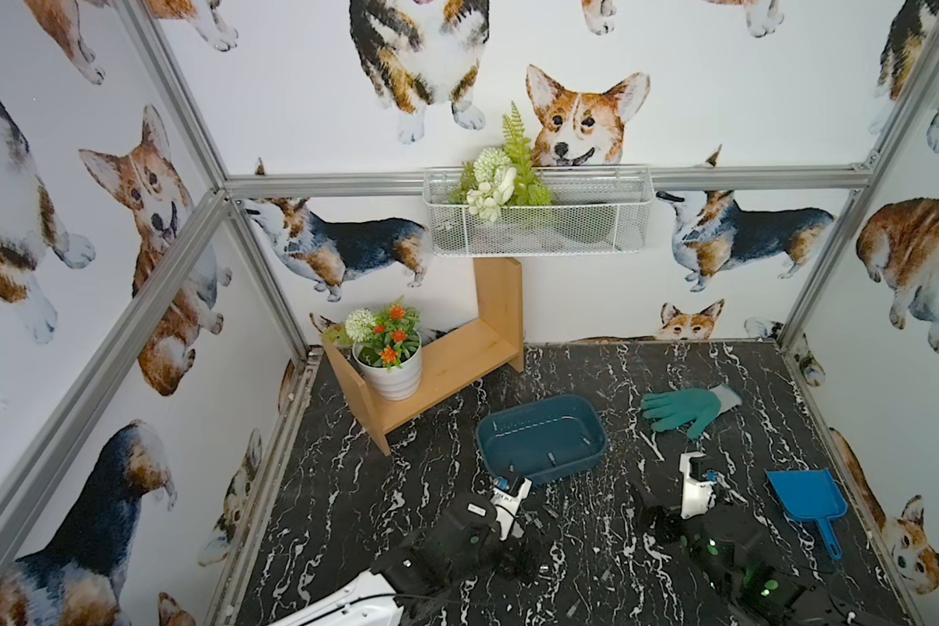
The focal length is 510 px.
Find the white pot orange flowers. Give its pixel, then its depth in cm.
(387, 350), 94.5 cm
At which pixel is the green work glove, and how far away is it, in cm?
(699, 408), 110.4 cm
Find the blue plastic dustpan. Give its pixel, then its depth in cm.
(813, 494), 97.4 cm
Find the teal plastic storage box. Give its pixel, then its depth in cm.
(521, 443), 107.6 cm
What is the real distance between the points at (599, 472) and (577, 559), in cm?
18.5
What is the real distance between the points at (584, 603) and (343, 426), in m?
0.618
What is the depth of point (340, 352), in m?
0.945
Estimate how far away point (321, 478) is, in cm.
101.6
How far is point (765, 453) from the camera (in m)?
1.046
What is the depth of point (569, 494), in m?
0.985
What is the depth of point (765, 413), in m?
1.114
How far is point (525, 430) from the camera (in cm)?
109.0
